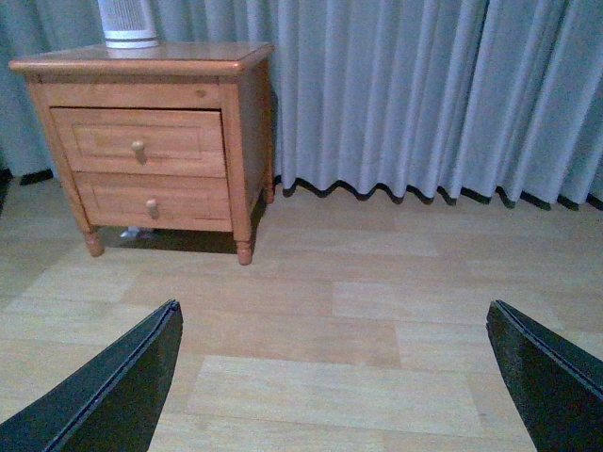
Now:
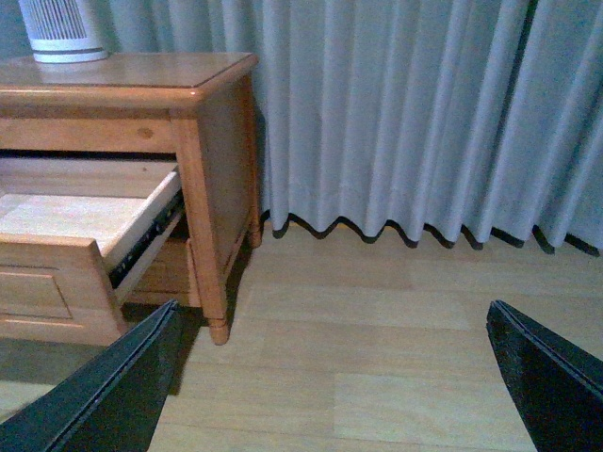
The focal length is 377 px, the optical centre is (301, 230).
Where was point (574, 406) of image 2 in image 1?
on the gripper
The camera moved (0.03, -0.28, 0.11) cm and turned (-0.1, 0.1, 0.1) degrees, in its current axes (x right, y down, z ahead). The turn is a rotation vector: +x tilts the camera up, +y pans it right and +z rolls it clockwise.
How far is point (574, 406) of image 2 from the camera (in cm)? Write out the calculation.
Match in image 1: it moves with the camera, so can't triangulate
Depth: about 7.3 cm
